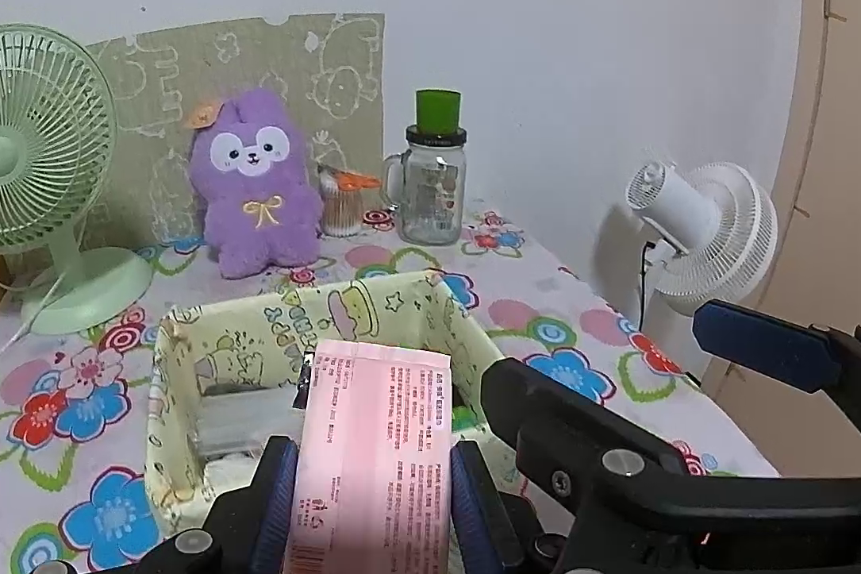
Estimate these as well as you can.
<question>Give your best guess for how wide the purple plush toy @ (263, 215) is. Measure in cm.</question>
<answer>Approximately 12.3 cm.</answer>
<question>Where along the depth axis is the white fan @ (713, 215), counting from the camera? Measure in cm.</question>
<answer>Roughly 64.3 cm from the viewpoint.</answer>
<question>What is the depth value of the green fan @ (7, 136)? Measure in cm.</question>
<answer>Its depth is about 29.4 cm.</answer>
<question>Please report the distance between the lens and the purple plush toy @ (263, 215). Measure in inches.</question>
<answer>Around 20.1 in.</answer>
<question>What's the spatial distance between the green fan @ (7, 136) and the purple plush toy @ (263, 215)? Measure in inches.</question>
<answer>Approximately 11.1 in.</answer>
